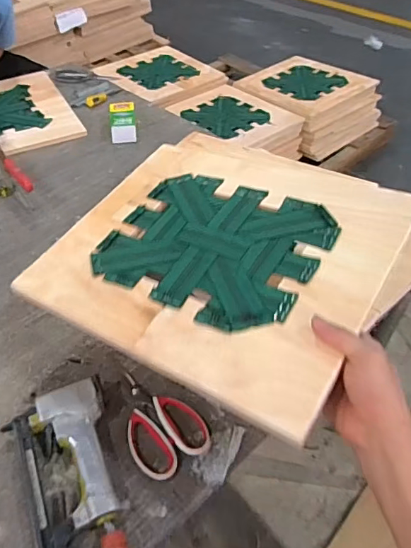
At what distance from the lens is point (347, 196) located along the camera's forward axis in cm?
71.5

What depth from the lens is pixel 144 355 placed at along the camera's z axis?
1.810ft

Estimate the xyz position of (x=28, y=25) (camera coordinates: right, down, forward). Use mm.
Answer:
(-821, -1165, 1989)

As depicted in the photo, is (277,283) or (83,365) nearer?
(277,283)

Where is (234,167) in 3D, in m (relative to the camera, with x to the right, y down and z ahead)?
(0.046, -0.185, 0.807)

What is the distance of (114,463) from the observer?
0.636 meters

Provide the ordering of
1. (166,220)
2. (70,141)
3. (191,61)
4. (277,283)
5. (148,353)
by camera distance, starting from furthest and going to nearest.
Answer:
(191,61), (70,141), (166,220), (277,283), (148,353)

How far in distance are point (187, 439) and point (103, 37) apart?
2.268 meters

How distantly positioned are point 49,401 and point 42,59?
206.2 centimetres

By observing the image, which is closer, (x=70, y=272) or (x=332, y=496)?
(x=70, y=272)

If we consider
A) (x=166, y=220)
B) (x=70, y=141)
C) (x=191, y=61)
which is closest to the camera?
(x=166, y=220)

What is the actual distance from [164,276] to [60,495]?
0.294 meters

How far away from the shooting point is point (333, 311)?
573 mm

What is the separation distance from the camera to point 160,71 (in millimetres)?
1916

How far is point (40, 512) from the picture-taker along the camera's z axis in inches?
22.48

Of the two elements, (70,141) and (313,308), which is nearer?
(313,308)

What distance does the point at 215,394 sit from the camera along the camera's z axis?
1.690ft

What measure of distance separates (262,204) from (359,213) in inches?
5.10

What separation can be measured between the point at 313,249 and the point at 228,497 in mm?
715

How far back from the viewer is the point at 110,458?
25.08 inches

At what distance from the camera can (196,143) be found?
106.2 centimetres

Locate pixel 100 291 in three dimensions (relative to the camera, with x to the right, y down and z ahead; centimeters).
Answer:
(-14.0, 2.1, 62.4)

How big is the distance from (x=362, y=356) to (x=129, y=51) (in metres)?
2.451
